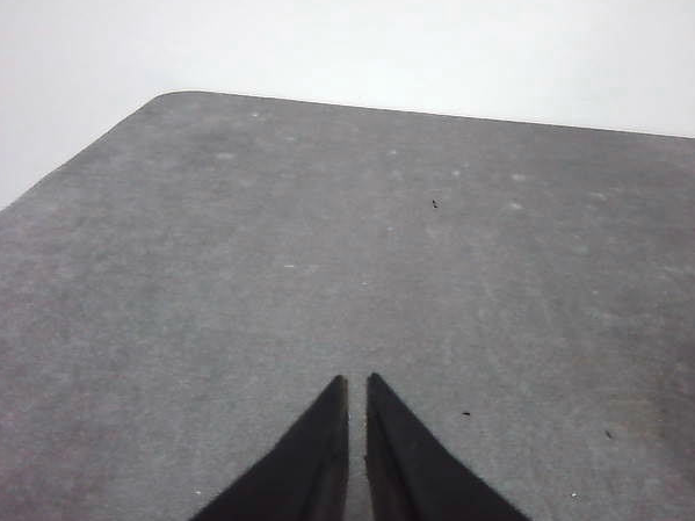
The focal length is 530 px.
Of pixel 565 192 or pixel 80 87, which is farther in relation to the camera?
pixel 80 87

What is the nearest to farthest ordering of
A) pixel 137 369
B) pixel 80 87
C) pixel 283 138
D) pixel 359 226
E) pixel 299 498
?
pixel 299 498, pixel 137 369, pixel 359 226, pixel 283 138, pixel 80 87

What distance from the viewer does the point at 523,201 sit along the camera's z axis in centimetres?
50.0

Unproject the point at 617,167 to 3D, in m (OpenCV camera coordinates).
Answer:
(0.305, -0.105, 0.593)

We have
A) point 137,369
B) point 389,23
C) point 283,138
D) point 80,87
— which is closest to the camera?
point 137,369

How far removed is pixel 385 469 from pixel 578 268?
0.36 m

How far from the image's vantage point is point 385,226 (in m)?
0.44

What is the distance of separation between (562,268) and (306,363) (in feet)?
0.72

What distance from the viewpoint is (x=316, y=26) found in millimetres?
665

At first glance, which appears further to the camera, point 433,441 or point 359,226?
point 359,226

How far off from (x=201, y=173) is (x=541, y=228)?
31.5 centimetres

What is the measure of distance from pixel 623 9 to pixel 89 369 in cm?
69.0

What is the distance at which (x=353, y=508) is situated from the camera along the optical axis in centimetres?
22.7

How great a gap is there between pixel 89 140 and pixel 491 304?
0.64 meters

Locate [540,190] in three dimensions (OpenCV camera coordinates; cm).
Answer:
(19.2, -7.0, 52.4)

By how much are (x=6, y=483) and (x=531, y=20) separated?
26.90 inches

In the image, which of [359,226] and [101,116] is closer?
[359,226]

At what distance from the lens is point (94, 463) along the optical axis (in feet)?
0.78

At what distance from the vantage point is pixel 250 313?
33.2 cm

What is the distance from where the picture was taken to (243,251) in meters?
0.39

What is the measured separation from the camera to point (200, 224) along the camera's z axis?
42.1 centimetres

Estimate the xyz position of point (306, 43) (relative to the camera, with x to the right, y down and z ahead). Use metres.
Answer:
(-0.052, -0.277, 0.677)

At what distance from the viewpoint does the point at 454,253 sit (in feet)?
1.34
